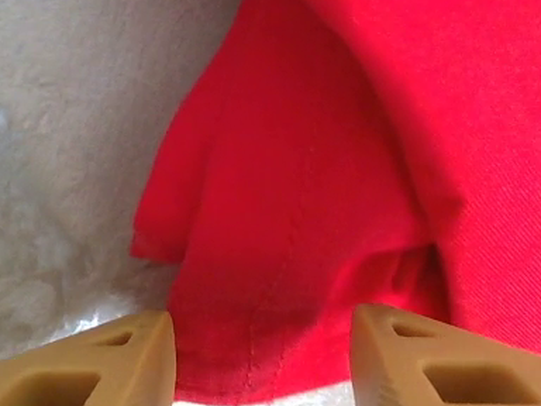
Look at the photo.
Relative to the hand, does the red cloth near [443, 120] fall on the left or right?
Right, that's it.

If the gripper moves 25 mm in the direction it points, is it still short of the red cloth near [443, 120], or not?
no

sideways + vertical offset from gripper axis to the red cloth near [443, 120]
Move 31 mm to the right and 33 mm up.

